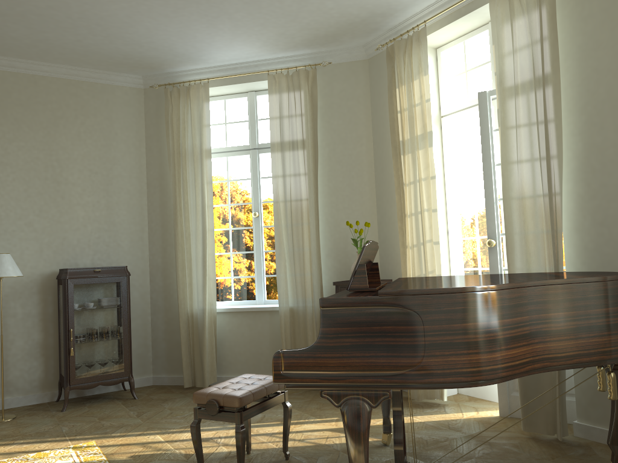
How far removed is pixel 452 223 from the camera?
5203mm

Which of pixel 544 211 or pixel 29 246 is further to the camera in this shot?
pixel 29 246

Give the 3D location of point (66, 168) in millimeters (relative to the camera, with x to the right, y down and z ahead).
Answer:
(-2663, -691, 5867)

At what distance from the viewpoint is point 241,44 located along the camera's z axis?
5.51 meters

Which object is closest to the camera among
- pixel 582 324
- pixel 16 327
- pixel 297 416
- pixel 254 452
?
pixel 582 324

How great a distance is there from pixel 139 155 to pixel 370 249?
13.3 ft

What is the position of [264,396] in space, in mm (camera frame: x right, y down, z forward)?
(-281, 1046, 3390)

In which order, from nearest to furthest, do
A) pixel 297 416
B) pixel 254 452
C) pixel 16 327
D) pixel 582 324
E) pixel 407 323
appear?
pixel 407 323 < pixel 582 324 < pixel 254 452 < pixel 297 416 < pixel 16 327

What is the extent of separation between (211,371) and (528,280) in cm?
401

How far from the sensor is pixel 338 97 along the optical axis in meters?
5.84

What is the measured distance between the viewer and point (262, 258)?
6269 mm

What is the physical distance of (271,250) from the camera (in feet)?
20.5

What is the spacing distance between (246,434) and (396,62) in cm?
354

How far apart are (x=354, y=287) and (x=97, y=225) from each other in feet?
13.3

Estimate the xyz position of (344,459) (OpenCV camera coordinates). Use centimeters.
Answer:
(24, 153, 359)

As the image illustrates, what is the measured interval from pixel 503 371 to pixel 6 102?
5.51m

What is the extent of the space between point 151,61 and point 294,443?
4231mm

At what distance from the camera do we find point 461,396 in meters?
5.03

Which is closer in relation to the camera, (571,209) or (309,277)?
(571,209)

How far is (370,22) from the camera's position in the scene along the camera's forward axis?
5.13 meters

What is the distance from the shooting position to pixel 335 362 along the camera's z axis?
2501 millimetres

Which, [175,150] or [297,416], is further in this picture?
[175,150]

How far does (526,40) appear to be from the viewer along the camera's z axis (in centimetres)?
397
